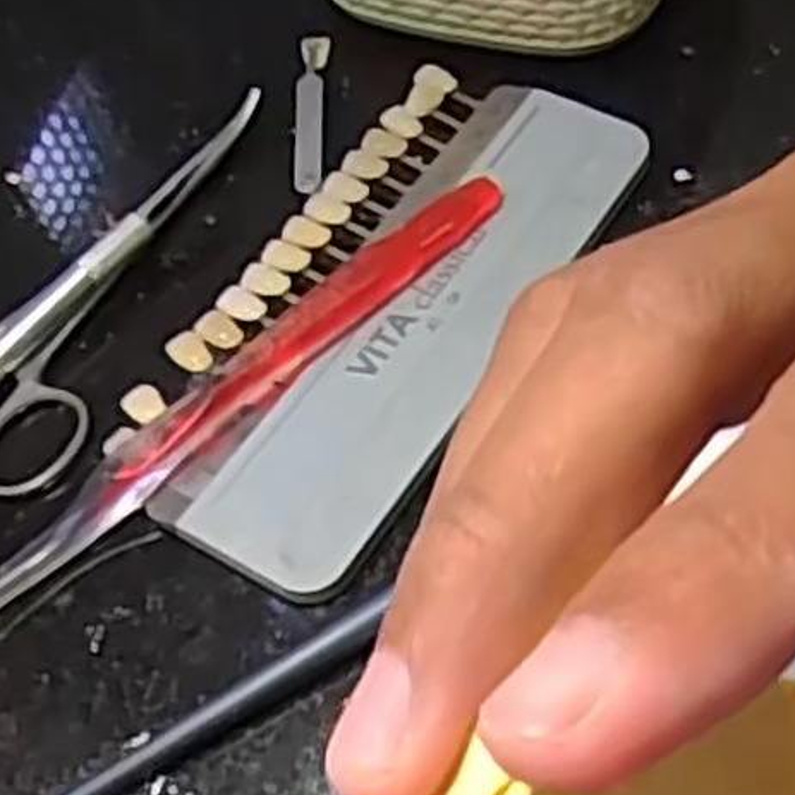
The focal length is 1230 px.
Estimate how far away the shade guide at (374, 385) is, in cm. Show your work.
Edges: (603, 113), (224, 566)
True span ~ 14.1 cm
Span in the image = sqrt((603 - 224)**2 + (566 - 113)**2) = 591 px
Depth = focal length * true span / span in the image = 1230 * 14.1 / 591 = 29.3 cm
